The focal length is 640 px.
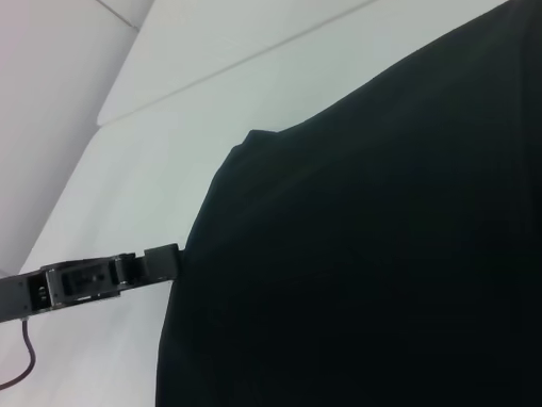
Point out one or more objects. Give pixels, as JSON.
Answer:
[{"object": "shirt", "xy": [388, 257]}]

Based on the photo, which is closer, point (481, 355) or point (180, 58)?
point (481, 355)

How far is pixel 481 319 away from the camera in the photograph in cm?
25.9

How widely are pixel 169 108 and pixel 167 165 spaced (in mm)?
103

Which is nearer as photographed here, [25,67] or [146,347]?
[146,347]

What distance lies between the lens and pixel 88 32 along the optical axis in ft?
3.135

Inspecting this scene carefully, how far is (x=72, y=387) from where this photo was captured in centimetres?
52.2

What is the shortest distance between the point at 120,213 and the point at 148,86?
0.696 ft

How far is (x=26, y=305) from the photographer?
38.8 centimetres

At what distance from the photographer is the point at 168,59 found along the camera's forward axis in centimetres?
79.0

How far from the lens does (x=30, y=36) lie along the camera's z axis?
901 mm

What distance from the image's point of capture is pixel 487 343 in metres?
0.252

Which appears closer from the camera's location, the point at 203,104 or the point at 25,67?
the point at 203,104

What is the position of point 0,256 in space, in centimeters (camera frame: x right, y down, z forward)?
(-36.0, 7.0, 86.9)

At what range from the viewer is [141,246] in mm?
566

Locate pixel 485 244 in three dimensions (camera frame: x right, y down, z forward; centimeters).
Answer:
(9.1, 1.7, 27.3)

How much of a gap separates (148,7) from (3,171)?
343mm

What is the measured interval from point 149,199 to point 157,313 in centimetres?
15.6
